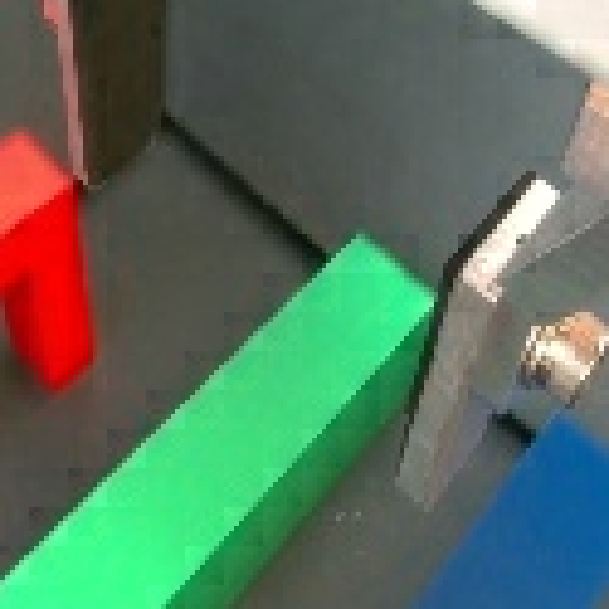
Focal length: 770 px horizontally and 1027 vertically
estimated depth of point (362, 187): 34cm
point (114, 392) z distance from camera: 29cm
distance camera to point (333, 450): 27cm
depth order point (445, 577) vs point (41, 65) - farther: Point (41, 65)
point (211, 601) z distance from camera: 23cm
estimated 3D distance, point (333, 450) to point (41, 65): 19cm
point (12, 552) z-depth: 25cm
